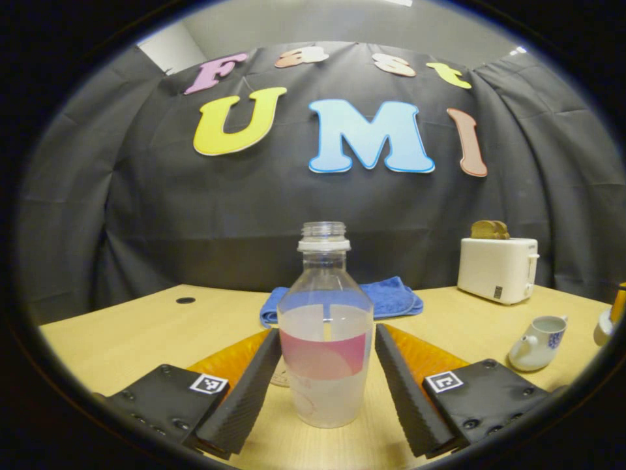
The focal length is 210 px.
<question>Who is nearer to the camera, the point at (283, 230) or the folded blue towel seen at (392, 296)?
[A] the point at (283, 230) [B] the folded blue towel seen at (392, 296)</question>
<answer>B</answer>
<question>Which is the more faraway one, the white toaster seen at (497, 260) or the point at (299, 338)?
[A] the point at (299, 338) [B] the white toaster seen at (497, 260)</question>
<answer>B</answer>
<question>i need the depth for the point at (182, 130)
[A] 62 cm [B] 21 cm [C] 43 cm [D] 31 cm</question>
<answer>A</answer>
